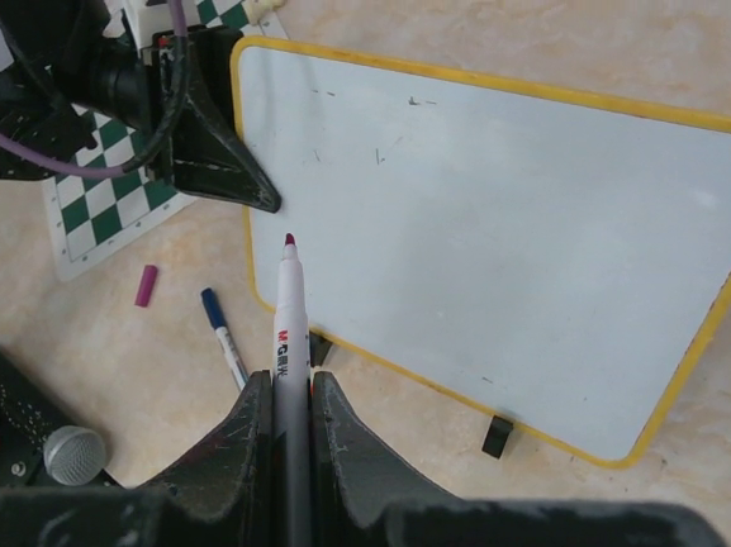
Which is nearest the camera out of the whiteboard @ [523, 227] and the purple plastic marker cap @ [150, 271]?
The whiteboard.
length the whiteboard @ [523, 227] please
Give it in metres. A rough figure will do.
About 0.30 m.
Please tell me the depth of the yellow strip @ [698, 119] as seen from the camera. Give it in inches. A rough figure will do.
About 9 in.
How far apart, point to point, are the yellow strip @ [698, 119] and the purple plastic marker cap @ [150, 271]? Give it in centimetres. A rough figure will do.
About 45 cm.
